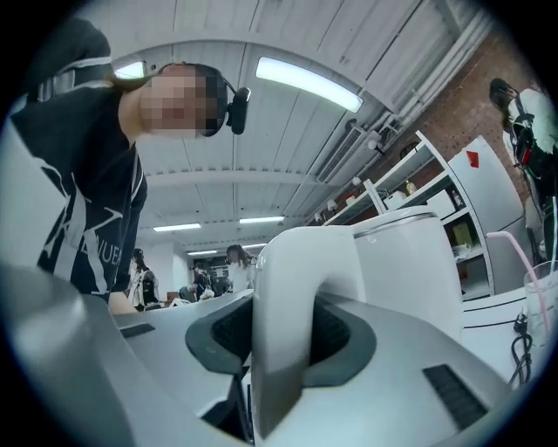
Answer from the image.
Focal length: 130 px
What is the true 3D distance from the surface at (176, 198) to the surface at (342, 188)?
Roughly 385.6 cm.
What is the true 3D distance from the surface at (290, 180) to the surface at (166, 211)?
Roughly 318.5 cm.
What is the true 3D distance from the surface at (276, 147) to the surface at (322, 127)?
Roughly 80.5 cm.
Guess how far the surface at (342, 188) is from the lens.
Close to 295.2 cm.
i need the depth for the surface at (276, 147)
202.0 cm.
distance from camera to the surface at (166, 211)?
That's 273.5 cm.
